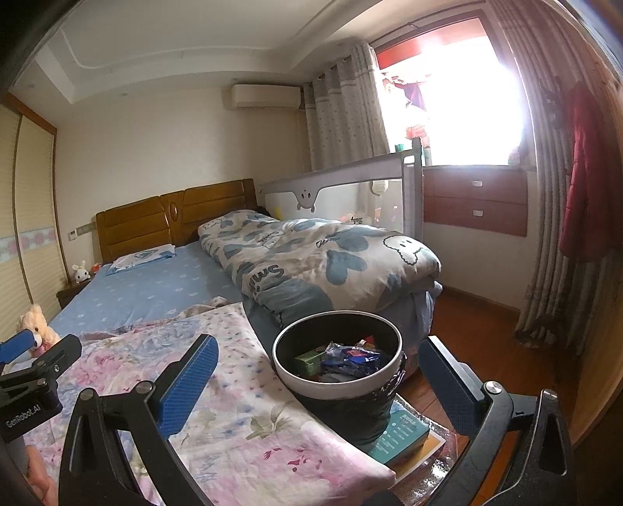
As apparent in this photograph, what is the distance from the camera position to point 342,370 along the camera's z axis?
0.35 meters

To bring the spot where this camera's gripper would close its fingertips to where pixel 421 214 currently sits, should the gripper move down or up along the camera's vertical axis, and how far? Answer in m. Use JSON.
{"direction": "up", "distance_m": 0.247}

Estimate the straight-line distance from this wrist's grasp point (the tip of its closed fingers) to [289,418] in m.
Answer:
0.18

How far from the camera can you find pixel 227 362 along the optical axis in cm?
35.6

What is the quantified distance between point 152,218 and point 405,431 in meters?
2.54

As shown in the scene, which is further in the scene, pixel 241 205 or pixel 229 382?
pixel 241 205

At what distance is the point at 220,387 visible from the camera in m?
0.30

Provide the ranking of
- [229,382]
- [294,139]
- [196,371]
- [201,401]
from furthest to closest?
1. [294,139]
2. [229,382]
3. [201,401]
4. [196,371]

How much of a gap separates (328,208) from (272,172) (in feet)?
4.79

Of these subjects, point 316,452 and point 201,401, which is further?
point 201,401

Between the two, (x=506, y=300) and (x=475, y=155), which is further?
(x=475, y=155)

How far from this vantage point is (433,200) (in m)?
1.60

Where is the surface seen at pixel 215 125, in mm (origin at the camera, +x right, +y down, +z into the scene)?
(-1102, -1559, 2133)

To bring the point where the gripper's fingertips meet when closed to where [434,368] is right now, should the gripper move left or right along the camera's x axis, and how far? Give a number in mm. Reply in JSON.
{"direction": "right", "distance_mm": 50}

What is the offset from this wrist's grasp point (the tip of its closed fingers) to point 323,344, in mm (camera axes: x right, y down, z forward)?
(14, 113, 320)

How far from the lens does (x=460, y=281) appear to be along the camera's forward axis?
1.57 metres

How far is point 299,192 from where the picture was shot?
171.0 cm

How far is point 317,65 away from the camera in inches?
73.98

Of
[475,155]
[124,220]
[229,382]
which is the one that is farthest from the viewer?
[124,220]

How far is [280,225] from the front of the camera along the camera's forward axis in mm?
1450

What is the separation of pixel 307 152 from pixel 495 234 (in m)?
2.27

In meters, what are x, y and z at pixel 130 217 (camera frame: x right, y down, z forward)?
(-1.857, -0.495, 1.826)

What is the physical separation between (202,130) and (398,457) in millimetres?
2900

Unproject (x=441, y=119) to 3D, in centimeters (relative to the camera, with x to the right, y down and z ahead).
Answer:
(124.6, -146.6, 180.7)

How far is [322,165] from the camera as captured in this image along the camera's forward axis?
8.123ft

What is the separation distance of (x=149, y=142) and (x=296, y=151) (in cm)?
174.2

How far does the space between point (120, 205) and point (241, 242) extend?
5.551 ft
